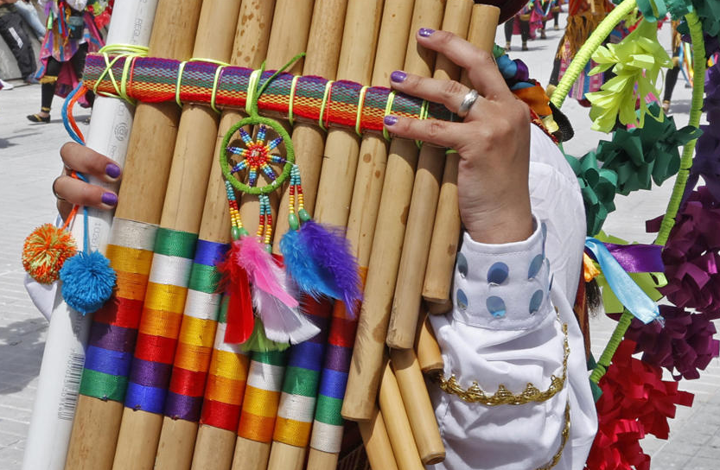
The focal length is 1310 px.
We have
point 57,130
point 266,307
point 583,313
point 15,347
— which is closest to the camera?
point 266,307

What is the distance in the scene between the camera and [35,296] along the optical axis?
1.93m

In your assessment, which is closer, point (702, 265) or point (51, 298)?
point (51, 298)

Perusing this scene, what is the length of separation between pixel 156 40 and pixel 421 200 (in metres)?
0.42

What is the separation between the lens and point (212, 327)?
175 cm

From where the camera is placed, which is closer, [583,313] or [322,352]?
[322,352]

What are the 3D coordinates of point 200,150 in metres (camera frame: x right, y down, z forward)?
(-0.21, -0.11, 1.74)

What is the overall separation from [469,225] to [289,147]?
26 cm

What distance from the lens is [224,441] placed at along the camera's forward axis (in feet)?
5.75

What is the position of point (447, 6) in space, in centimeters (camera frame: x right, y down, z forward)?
(11, -30, 172)

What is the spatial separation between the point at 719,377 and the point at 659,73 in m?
4.37

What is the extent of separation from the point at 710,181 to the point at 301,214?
951 mm

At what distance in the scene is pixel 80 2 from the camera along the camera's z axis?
13.8 meters

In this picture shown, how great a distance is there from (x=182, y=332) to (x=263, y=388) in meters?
0.13

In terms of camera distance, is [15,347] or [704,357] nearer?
[704,357]

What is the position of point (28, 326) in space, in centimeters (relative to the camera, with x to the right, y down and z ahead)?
(-185, 51, 729)

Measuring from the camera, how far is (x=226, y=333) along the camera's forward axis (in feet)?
5.69

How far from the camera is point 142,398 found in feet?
5.74

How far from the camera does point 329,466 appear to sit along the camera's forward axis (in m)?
1.75

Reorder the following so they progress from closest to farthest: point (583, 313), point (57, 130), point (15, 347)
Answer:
point (583, 313) < point (15, 347) < point (57, 130)

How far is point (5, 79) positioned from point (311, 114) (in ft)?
60.5

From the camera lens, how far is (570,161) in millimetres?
2121

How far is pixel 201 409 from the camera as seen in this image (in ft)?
5.83
